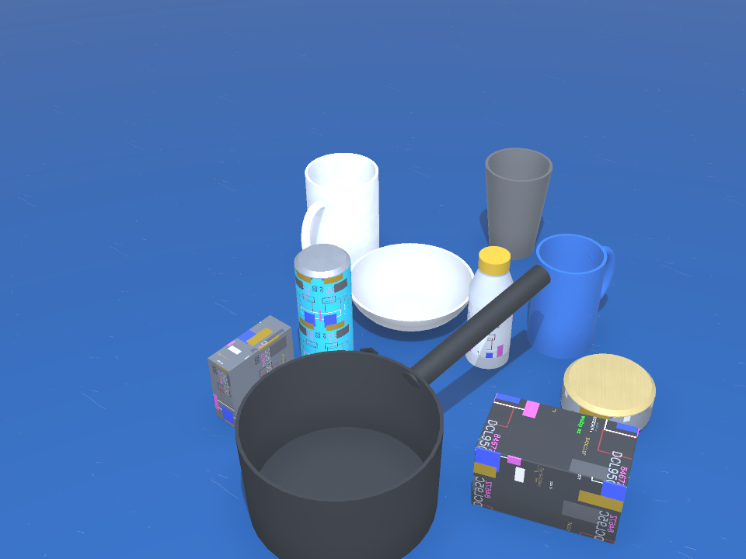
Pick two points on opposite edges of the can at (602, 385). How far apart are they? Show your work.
Actual size: about 8.4 cm
Edges: (564, 374), (654, 400)
Size in the image = sqrt((654 - 564)^2 + (400 - 374)^2) = 94 px
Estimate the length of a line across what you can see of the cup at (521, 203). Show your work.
Actual size: about 6.4 cm
Edges: (487, 196), (543, 209)
Size in the image = sqrt((543 - 487)^2 + (209 - 196)^2) = 57 px
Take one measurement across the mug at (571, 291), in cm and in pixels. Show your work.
Actual size: about 12.6 cm
Edges: (564, 358), (578, 234)
Size in the image = sqrt((578 - 564)^2 + (358 - 234)^2) = 125 px
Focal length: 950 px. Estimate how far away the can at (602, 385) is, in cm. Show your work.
Depth = focal length * actual size / size in the image = 950 * 8.4 / 94 = 84.9 cm
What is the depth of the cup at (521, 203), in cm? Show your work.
Depth = focal length * actual size / size in the image = 950 * 6.4 / 57 = 106.7 cm
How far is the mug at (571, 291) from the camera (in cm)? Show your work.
Depth = focal length * actual size / size in the image = 950 * 12.6 / 125 = 95.8 cm
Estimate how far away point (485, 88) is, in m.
1.465
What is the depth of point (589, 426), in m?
0.796
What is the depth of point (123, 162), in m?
1.300
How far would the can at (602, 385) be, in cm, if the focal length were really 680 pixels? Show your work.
Depth = focal length * actual size / size in the image = 680 * 8.4 / 94 = 60.8 cm
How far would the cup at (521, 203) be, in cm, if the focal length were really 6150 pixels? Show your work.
Depth = focal length * actual size / size in the image = 6150 * 6.4 / 57 = 690.5 cm
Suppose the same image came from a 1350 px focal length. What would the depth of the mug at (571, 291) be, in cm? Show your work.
Depth = focal length * actual size / size in the image = 1350 * 12.6 / 125 = 136.1 cm
